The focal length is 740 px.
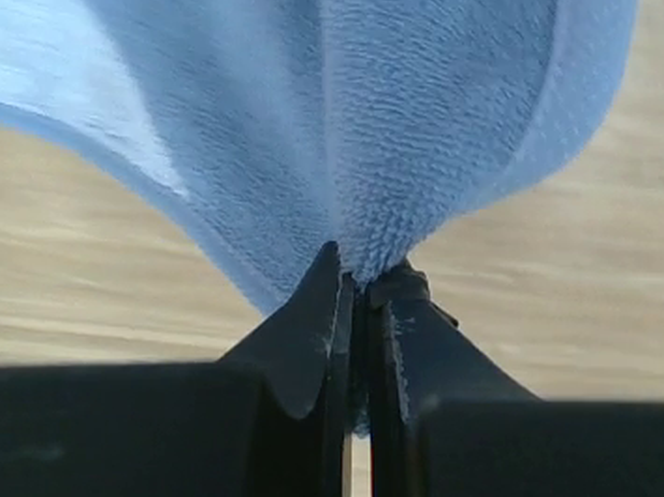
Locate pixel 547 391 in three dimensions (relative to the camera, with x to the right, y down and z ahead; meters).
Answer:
(0.074, 0.049, 0.252)

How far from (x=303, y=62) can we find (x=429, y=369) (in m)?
0.088

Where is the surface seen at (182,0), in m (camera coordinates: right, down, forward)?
(-0.035, -0.058, 0.170)

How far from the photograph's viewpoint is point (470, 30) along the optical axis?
0.137 m

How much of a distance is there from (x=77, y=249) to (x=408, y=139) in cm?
13.7

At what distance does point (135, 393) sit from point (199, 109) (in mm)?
141

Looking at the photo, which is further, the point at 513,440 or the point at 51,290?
the point at 51,290

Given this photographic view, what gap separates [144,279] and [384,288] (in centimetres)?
13.9

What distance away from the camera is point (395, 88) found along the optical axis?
0.136 m

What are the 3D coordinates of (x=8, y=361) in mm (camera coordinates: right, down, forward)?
(-108, 37, 255)

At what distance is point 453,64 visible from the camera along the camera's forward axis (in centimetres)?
13.7

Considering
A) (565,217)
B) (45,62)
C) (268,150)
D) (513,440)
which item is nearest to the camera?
(513,440)

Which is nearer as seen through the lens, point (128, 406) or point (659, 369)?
point (128, 406)

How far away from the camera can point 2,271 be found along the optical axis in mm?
240

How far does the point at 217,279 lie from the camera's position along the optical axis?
0.237 metres

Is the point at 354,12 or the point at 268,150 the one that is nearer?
the point at 354,12

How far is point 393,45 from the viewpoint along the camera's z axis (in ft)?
0.443

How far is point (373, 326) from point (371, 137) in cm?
4.6

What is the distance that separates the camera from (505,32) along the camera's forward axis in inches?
5.47

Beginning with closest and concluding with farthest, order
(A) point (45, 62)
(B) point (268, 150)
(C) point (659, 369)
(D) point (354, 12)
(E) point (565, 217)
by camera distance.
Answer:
(D) point (354, 12) → (B) point (268, 150) → (A) point (45, 62) → (E) point (565, 217) → (C) point (659, 369)

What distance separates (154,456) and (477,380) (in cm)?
5.4

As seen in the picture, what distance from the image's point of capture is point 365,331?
101 mm

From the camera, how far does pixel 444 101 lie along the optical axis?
137mm
